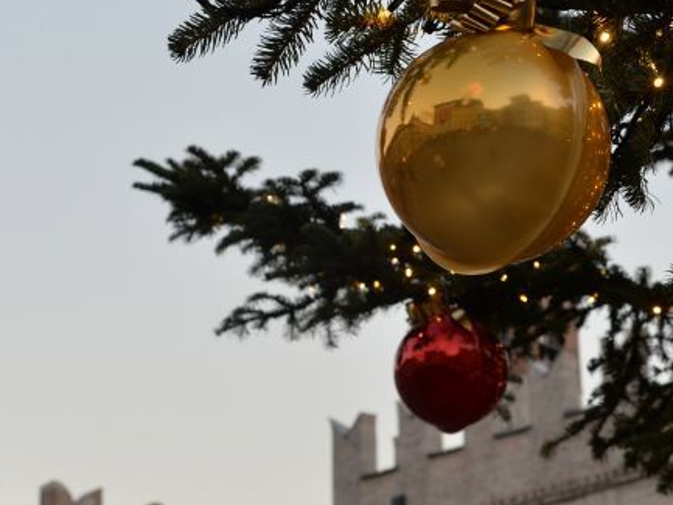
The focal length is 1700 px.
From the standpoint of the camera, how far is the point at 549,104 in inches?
102

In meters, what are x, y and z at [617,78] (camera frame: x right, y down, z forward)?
(0.57, -0.36, 3.45)

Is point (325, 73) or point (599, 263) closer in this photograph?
point (325, 73)

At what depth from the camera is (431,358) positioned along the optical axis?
4.87 meters

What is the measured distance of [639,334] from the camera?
596cm

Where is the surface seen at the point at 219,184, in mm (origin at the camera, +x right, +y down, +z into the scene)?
(-425, -251, 6271)

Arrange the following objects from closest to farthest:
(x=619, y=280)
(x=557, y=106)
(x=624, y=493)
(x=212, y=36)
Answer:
(x=557, y=106) < (x=212, y=36) < (x=619, y=280) < (x=624, y=493)

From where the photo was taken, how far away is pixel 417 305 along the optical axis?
203 inches

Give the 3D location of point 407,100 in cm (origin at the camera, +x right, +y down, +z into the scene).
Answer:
(11, -24, 263)

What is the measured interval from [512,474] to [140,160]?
18.0 meters

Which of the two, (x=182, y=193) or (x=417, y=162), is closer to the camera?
(x=417, y=162)

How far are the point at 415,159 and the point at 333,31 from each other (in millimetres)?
771

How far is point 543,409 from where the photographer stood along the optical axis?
22.8 meters

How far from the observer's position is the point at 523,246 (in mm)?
2703

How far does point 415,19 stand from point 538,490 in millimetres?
20612

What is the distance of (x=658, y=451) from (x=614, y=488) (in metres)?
17.6

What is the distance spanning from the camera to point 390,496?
25.3 meters

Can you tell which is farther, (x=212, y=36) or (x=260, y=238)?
(x=260, y=238)

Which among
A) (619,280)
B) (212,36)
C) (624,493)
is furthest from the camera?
(624,493)

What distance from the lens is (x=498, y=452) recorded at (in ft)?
78.5

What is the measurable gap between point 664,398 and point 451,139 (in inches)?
148

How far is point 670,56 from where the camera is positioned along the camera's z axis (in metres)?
3.47

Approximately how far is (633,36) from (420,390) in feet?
5.62
